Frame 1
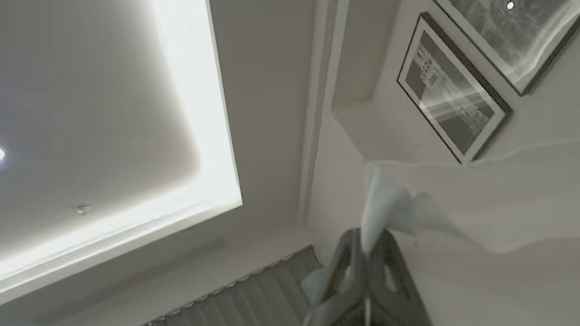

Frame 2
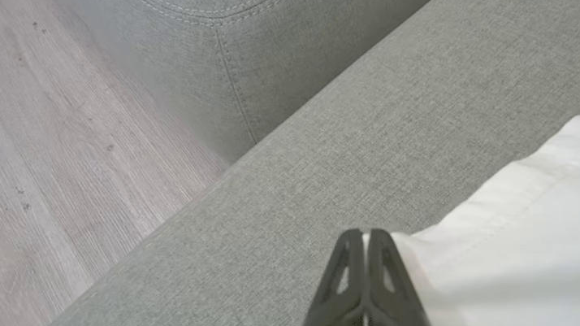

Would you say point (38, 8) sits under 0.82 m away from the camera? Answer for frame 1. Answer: no
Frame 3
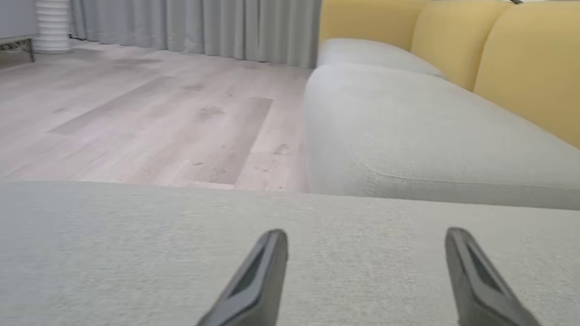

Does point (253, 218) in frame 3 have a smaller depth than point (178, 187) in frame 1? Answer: yes
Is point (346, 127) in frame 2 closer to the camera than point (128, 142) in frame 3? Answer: yes
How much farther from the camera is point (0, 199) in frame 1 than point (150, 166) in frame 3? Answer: 1.00 m
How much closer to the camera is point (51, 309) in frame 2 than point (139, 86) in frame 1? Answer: 1.57 m
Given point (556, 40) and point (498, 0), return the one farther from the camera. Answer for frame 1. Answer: point (498, 0)
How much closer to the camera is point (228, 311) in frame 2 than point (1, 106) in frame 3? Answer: 1.66 m
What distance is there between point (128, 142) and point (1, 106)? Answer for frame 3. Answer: 0.68 m
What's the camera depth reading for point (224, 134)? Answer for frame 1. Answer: 2.58 m
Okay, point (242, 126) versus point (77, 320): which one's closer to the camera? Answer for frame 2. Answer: point (77, 320)
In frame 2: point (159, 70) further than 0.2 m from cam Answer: yes
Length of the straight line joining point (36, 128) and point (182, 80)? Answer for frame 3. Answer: 1.11 m
